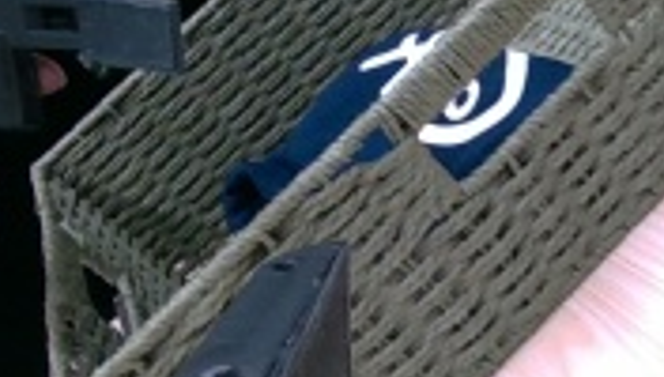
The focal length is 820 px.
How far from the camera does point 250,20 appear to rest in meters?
0.52

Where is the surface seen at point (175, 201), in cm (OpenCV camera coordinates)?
(-9.4, 0.9, 53.1)

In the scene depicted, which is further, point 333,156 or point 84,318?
point 84,318

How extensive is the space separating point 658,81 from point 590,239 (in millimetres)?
68

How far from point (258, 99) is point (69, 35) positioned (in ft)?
0.77

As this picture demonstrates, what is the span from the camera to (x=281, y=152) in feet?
1.50

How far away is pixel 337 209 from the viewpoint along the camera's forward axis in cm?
28.3

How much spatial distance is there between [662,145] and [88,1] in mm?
218

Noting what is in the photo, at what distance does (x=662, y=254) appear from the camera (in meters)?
0.31

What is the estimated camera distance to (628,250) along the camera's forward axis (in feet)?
1.06

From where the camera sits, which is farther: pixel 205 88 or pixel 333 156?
pixel 205 88

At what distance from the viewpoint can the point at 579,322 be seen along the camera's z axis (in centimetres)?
31.5

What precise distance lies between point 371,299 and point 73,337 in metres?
0.12

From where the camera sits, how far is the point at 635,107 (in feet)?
1.01

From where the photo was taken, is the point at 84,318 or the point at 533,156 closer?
the point at 533,156

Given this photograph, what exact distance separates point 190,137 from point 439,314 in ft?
0.86

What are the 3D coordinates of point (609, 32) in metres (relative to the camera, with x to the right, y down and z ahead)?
(0.103, -0.058, 0.295)

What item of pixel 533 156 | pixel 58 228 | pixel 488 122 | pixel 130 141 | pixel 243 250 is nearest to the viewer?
pixel 243 250

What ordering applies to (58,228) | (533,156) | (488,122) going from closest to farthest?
(533,156) → (488,122) → (58,228)

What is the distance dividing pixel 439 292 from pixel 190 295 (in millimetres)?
89

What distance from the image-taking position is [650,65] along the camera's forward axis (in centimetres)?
30.5

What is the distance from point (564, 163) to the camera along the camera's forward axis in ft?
1.01

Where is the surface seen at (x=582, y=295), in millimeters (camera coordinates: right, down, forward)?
(103, 44, 323)
